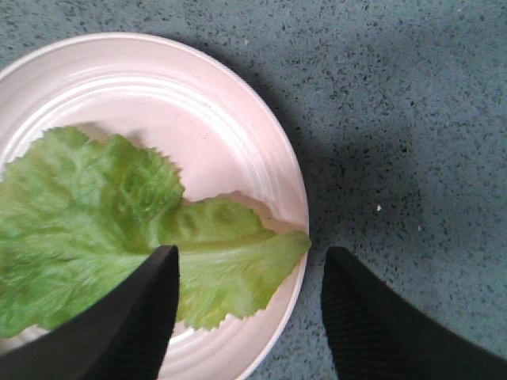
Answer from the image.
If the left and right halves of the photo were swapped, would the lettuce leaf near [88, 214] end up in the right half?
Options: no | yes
yes
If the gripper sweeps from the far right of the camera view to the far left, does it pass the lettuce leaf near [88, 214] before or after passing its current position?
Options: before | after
after
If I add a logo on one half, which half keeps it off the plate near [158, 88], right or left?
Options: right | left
right
